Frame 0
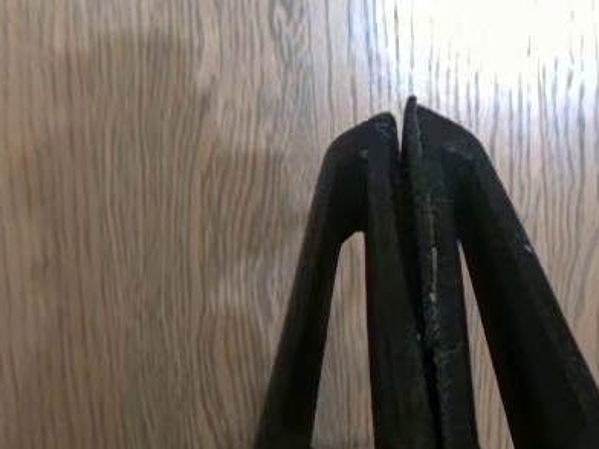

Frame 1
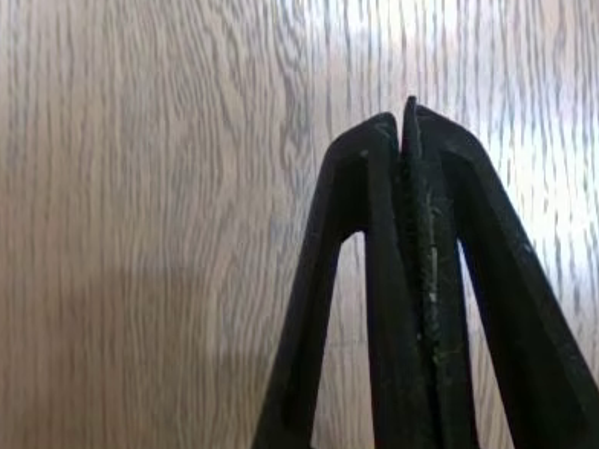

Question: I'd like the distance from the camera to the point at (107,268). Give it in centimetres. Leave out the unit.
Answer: 62.7

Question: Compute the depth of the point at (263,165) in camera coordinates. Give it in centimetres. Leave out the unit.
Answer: 62.4

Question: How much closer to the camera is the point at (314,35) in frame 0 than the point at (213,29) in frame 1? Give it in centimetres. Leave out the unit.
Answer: 8.4

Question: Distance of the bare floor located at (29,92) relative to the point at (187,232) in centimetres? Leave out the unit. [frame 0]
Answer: 11.8

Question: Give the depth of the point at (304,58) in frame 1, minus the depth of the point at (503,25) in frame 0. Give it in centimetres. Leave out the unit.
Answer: 8.6

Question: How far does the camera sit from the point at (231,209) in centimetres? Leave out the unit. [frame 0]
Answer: 56.1

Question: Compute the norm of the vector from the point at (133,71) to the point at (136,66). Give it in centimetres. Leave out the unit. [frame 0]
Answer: 0.3

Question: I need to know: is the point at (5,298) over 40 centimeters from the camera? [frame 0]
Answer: yes

